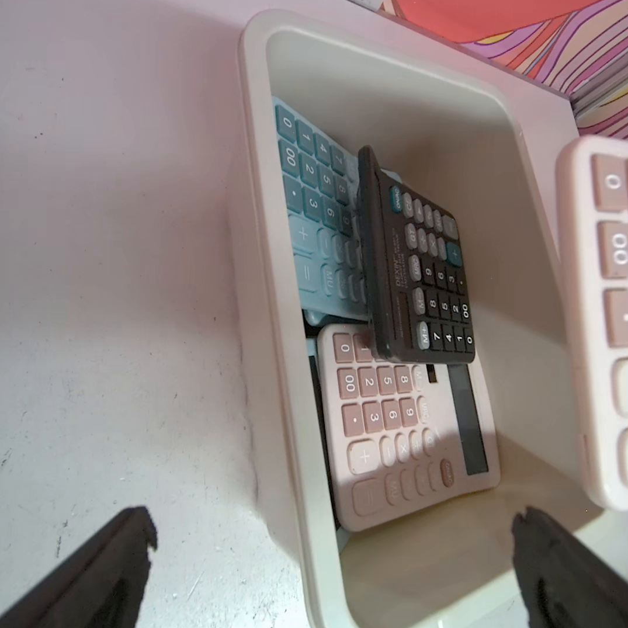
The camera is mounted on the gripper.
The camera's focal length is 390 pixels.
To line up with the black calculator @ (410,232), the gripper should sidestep right.
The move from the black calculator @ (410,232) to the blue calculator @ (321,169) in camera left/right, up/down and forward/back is 6cm left, 4cm up and 2cm back.
